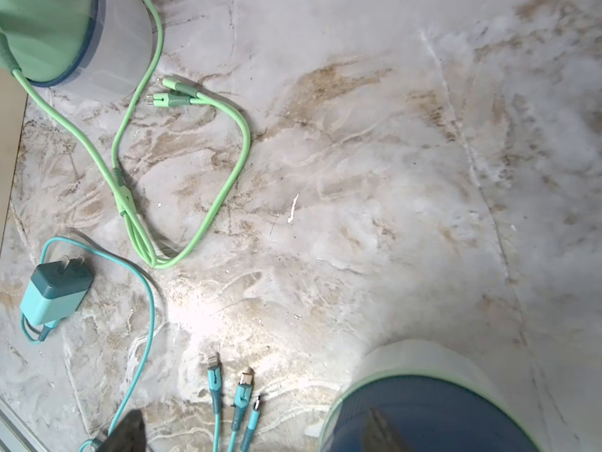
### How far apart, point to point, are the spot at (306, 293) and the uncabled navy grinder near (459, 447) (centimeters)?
12.5

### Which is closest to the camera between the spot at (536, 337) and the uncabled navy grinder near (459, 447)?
uncabled navy grinder near (459, 447)

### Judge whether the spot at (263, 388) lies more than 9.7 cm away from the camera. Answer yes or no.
Yes.

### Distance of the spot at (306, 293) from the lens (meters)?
0.225

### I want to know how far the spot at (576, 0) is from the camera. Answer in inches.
7.3

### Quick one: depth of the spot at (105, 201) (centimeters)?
27.1

